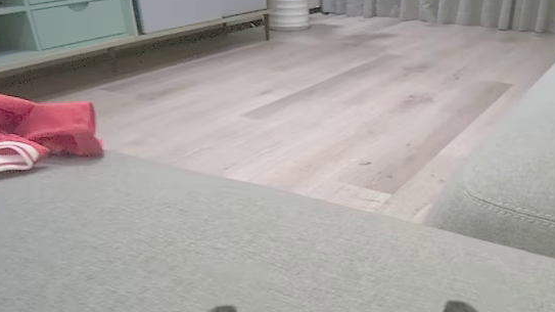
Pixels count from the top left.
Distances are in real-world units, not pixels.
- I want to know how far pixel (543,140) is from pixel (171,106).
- about 161 centimetres
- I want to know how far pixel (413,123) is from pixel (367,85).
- about 51 centimetres
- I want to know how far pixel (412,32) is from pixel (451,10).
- about 49 centimetres
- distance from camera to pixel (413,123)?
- about 171 centimetres
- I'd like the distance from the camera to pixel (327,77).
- about 234 centimetres
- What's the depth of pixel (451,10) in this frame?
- about 361 centimetres
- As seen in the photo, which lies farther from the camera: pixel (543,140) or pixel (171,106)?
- pixel (171,106)
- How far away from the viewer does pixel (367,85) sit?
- about 219 centimetres
